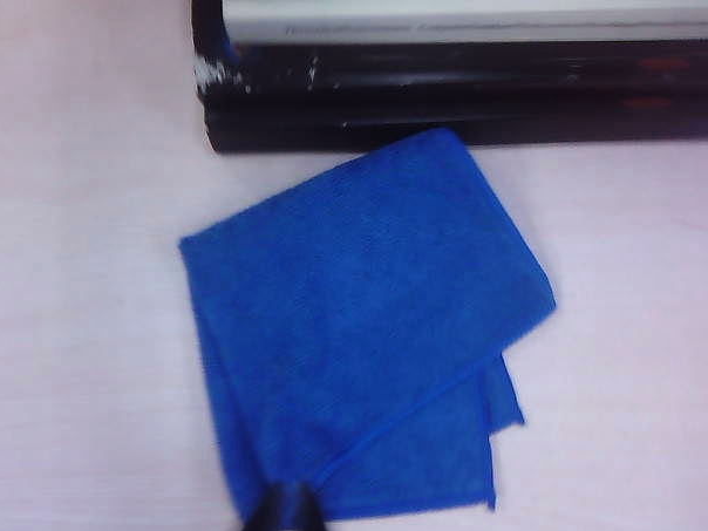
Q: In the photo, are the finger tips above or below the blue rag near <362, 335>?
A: below
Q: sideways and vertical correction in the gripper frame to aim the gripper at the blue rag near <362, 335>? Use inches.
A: 0.7 right, then 3.6 down
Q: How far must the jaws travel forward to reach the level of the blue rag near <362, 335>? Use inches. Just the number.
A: 6.4
